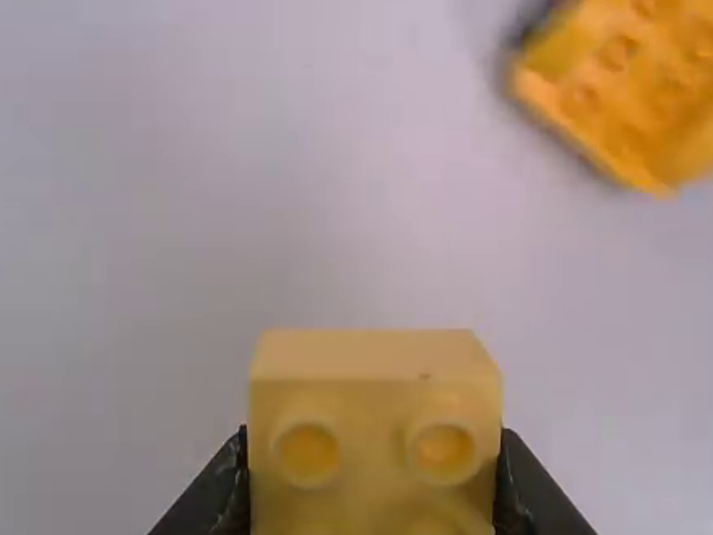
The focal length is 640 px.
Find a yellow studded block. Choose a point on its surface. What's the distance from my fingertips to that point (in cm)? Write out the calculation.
Where the fingertips would meet: at (357, 470), depth ≈ 9.5 cm
Yellow studded block: at (375, 424), depth ≈ 8.2 cm
Forward = object depth - fingertip depth = 8.2 - 9.5 = -1.3 cm
Right of the fingertips ≈ 0.2 cm
Down from the fingertips ≈ -1.1 cm
Distance = sqrt(forward^2 + right^2 + down^2) = sqrt((-1.3)^2 + 0.2^2 + (-1.1)^2) = 1.7 cm
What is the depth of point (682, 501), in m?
0.204
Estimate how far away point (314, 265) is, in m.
0.185
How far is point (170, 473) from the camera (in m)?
0.190
